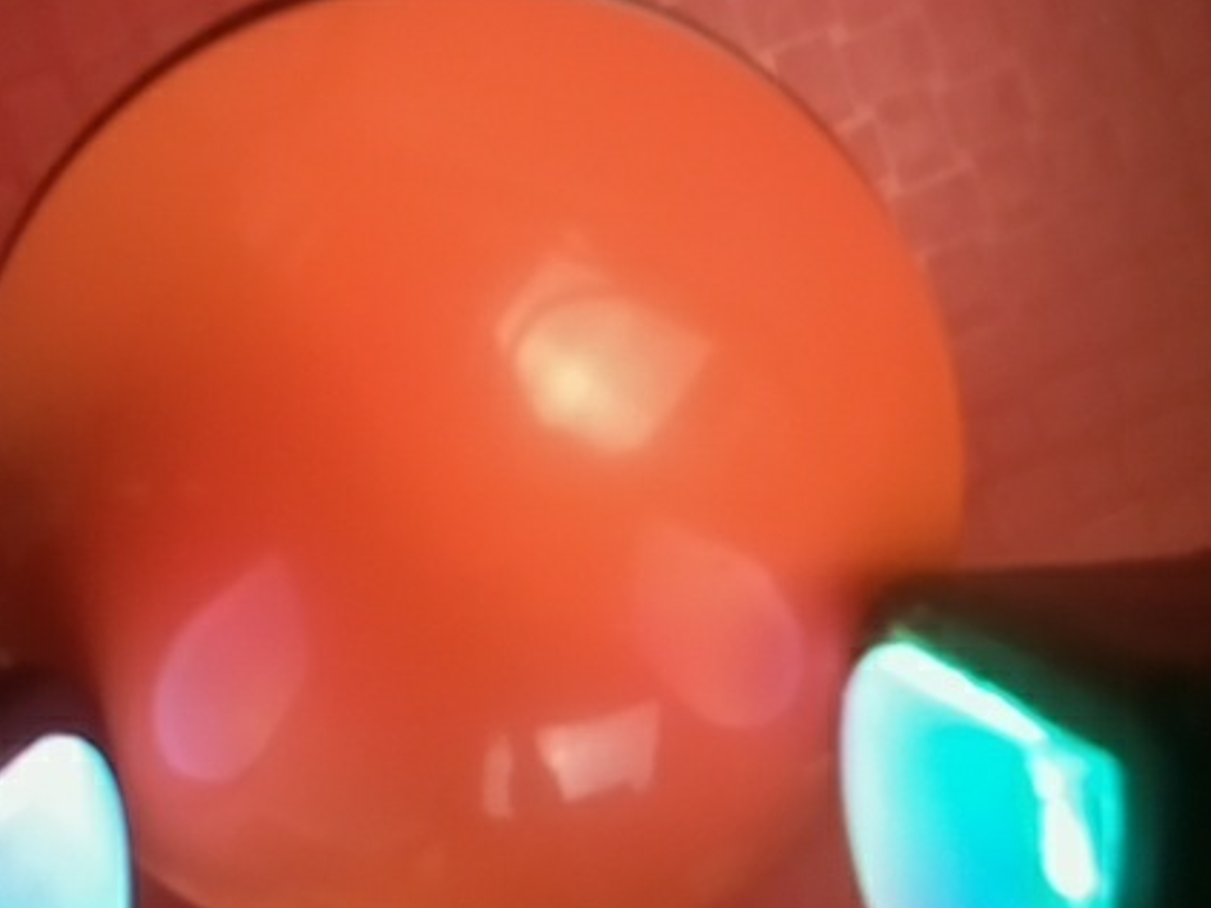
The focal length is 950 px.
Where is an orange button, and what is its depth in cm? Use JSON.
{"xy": [473, 462], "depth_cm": 6.0}
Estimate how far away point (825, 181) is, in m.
0.061
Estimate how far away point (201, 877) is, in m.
0.064
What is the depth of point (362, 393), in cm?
6.0
